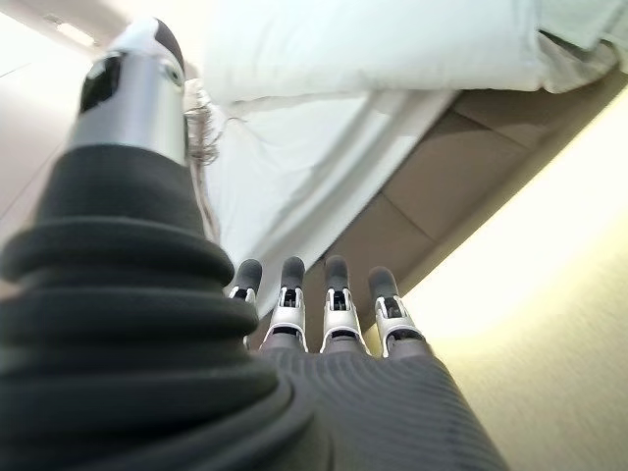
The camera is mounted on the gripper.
1. What's the camera depth reading for the point at x=566, y=86?
0.464 m
2. How far away does the point at x=283, y=153 sit from the point where this was shot?
0.757 m
3. What distance is the point at x=283, y=60 from the camera at?
0.724 m
4. distance camera the point at x=578, y=285
0.568 m
5. Give me the depth of the point at x=382, y=178.
0.689 m
6. the depth at the point at x=290, y=67?
0.703 m
